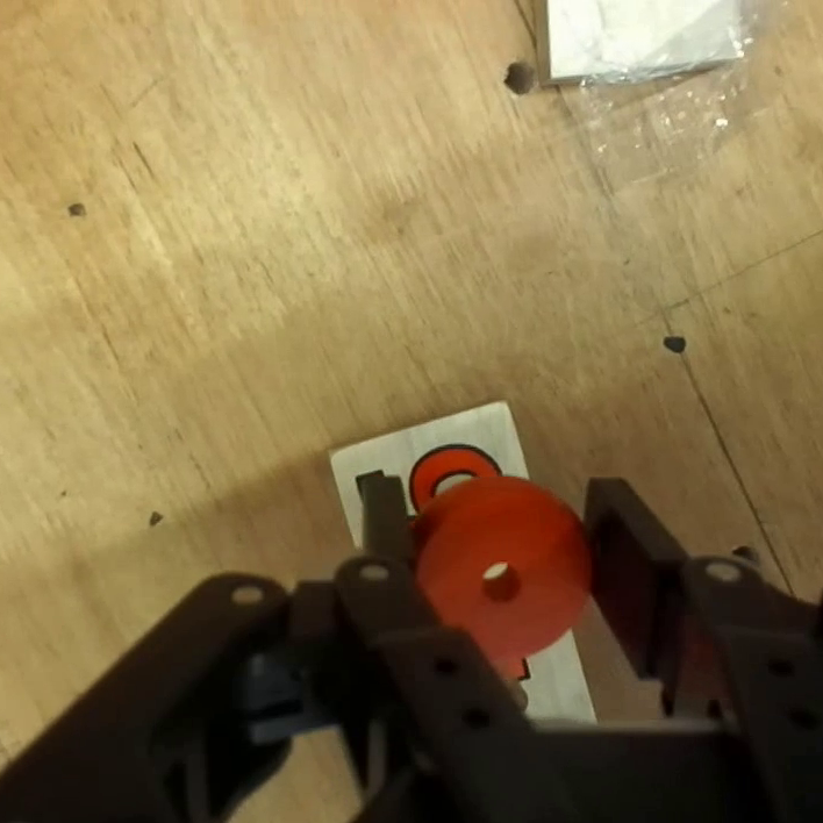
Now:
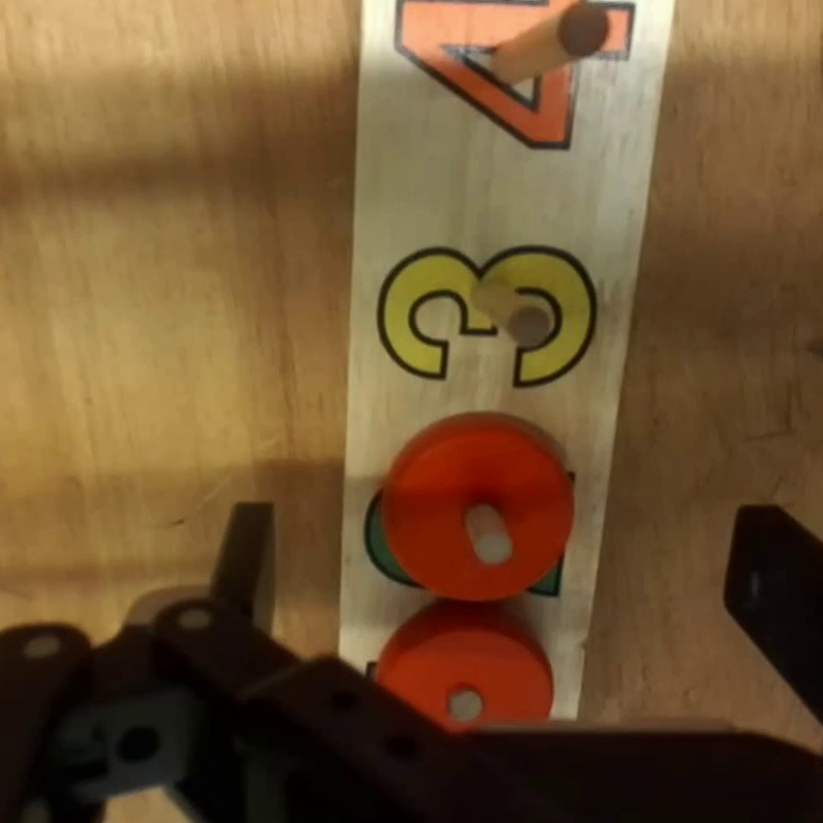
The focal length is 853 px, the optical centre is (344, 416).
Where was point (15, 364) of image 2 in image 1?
out of view
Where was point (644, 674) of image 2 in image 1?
out of view
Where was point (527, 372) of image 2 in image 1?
hidden
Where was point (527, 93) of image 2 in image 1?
hidden
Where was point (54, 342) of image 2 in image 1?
out of view
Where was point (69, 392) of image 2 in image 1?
out of view
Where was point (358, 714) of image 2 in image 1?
on the gripper
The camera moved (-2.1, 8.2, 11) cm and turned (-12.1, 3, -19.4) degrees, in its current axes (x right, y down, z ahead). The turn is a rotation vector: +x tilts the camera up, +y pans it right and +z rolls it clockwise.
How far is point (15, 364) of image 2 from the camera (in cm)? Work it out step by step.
Same point in image 1: out of view, so can't triangulate
Depth ≈ 17.5 cm
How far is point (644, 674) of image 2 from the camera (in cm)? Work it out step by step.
Same point in image 1: out of view, so can't triangulate
Depth ≈ 19.8 cm
